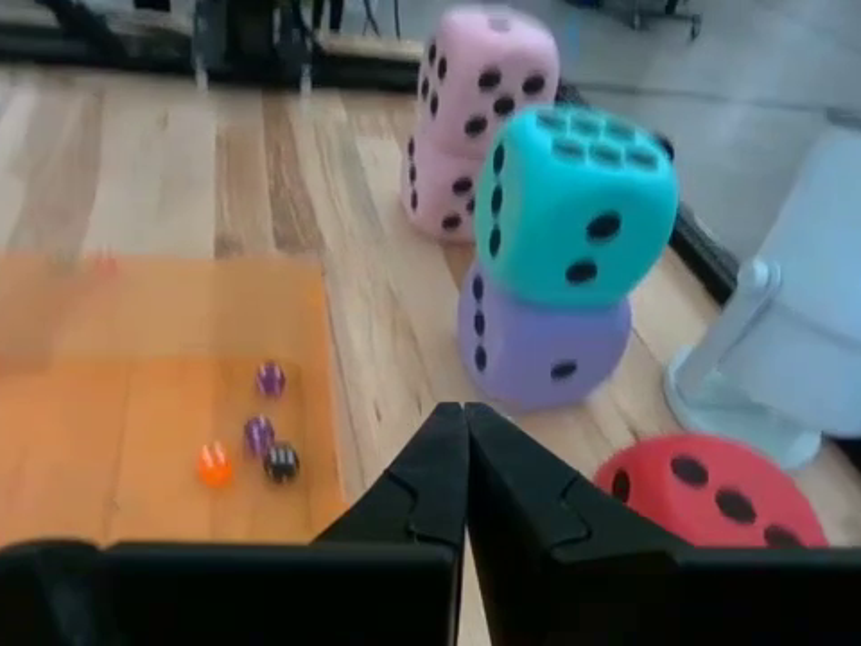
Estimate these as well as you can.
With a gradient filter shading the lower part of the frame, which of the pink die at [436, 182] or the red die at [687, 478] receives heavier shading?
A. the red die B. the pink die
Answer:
A. the red die
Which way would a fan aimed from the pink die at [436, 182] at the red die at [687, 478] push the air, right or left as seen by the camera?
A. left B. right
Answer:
B. right
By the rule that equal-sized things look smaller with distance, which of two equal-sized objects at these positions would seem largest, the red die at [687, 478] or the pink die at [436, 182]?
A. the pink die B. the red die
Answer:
B. the red die
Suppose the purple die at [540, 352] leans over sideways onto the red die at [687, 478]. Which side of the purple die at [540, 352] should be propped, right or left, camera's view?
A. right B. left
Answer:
A. right
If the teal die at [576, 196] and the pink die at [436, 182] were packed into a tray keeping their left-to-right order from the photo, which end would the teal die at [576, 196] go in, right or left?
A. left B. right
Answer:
B. right
